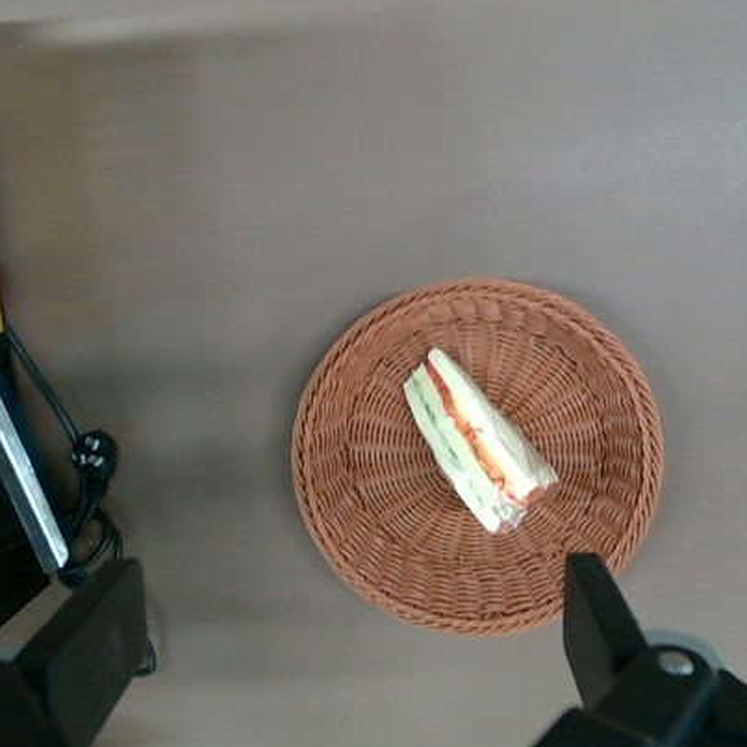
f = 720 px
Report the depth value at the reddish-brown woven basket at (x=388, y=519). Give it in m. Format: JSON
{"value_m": 0.622}
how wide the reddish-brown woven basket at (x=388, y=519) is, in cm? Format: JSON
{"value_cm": 28.9}
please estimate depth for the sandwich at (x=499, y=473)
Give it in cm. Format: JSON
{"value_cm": 50.9}
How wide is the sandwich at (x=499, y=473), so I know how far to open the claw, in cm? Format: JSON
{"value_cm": 5.9}
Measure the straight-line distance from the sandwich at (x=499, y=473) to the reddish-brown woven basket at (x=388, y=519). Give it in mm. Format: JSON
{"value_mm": 157}
